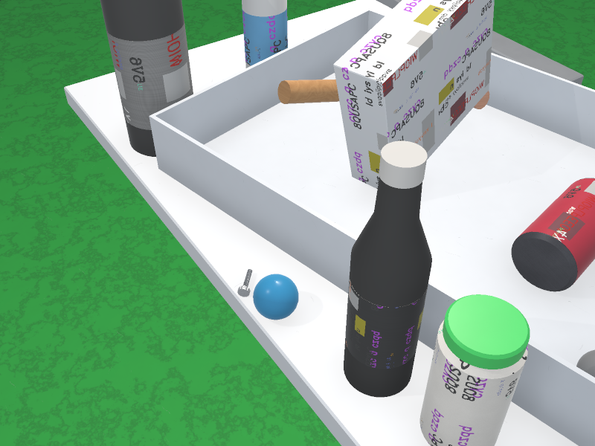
lens-to-can near (559,240) distance (cm): 60.4
farther item, the ball near (275,296) vs the jar near (474,372): ball
pixel (303,209) camera range (cm): 63.1
Distance (pixel (201,107), the jar near (474,372)) (cm): 49.4
distance the box near (413,78) to the ball near (275,296) (cm): 25.2
camera distance pixel (7,123) minus pixel (201,107) (cm): 173.7
viewer distance to the box near (413,78) (cm): 64.5
distance camera to pixel (587,117) (cm): 81.1
